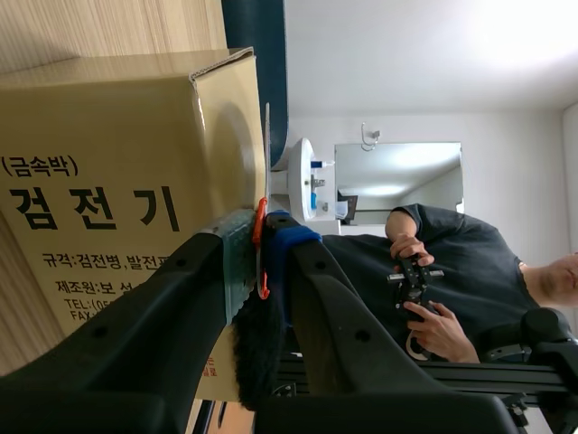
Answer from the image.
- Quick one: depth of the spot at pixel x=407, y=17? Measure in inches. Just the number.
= 66.2
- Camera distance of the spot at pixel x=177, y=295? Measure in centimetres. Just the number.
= 7.8
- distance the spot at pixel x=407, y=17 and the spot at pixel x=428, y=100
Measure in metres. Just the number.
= 0.942
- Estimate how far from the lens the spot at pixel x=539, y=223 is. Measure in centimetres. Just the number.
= 254.4
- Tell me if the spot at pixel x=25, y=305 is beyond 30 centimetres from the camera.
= No
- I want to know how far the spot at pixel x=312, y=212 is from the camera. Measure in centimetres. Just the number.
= 269.2
